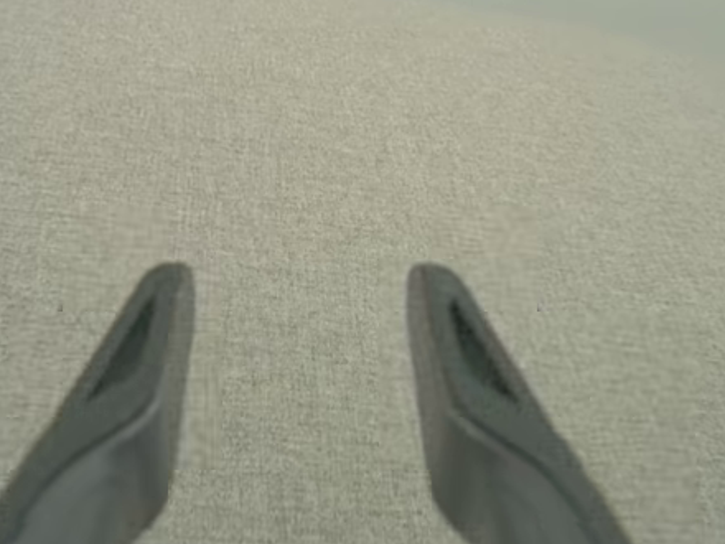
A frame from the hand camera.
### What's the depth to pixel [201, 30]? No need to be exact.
About 36 centimetres.

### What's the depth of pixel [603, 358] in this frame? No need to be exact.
About 26 centimetres.

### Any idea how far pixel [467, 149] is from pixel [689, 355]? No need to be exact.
About 11 centimetres.

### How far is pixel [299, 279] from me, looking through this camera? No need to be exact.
About 25 centimetres.

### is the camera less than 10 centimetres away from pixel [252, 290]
No.

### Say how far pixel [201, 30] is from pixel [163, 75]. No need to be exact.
About 5 centimetres.

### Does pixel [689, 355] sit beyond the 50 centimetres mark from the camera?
No.

